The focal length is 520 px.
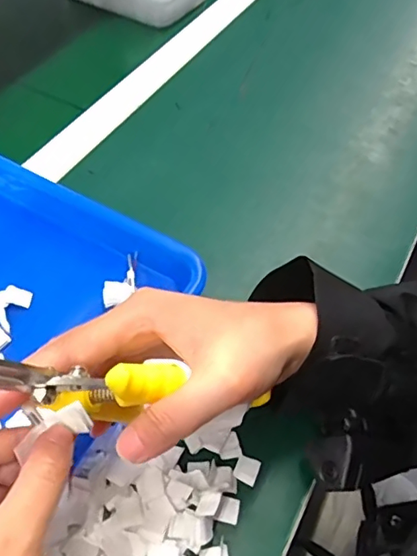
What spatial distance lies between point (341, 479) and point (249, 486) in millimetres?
60

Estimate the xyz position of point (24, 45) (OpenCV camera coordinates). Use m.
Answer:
(-0.443, -0.560, 1.236)

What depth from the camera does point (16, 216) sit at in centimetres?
42.9

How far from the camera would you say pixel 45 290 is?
387mm

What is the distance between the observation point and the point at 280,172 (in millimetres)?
488

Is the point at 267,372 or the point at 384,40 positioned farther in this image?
the point at 384,40

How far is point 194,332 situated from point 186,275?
0.146 metres

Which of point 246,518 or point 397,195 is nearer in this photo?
point 246,518

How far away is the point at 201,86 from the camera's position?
53.5 centimetres

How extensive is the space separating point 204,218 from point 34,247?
145 millimetres

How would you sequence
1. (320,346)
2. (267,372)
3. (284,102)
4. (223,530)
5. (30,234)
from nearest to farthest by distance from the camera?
(267,372)
(320,346)
(223,530)
(30,234)
(284,102)

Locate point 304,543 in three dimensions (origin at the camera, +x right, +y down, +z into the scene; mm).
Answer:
(79, 220, 439)

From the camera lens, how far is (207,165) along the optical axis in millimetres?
497

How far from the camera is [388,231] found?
455mm

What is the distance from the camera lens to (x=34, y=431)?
0.787ft

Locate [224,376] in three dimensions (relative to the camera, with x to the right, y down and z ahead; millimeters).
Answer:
(7, 42, 222)

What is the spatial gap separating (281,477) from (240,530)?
41 mm

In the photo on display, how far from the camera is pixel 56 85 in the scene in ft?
2.381

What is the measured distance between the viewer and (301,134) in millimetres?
510

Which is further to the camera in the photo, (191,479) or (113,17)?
(113,17)

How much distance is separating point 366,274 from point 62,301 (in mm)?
244

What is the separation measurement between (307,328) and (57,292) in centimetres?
20.4

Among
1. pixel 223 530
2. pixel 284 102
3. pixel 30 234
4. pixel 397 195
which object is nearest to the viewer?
pixel 223 530
